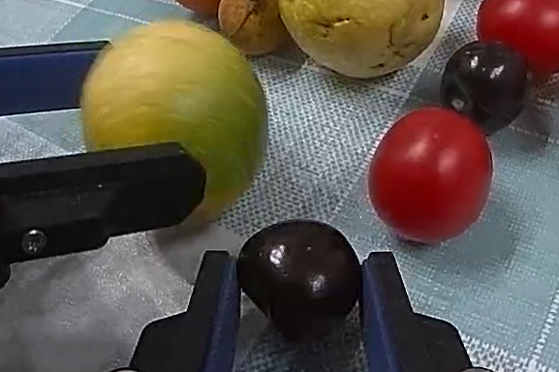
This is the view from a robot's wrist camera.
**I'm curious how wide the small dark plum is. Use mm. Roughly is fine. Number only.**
22

